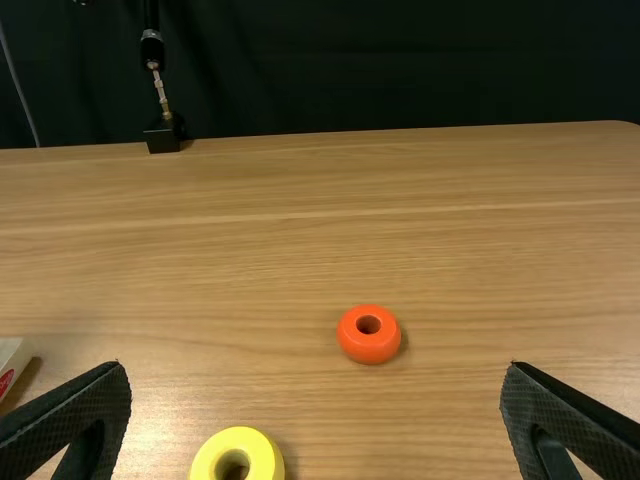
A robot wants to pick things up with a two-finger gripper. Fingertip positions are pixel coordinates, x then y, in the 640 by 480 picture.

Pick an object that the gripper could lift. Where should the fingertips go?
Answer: [[323, 337], [414, 344]]

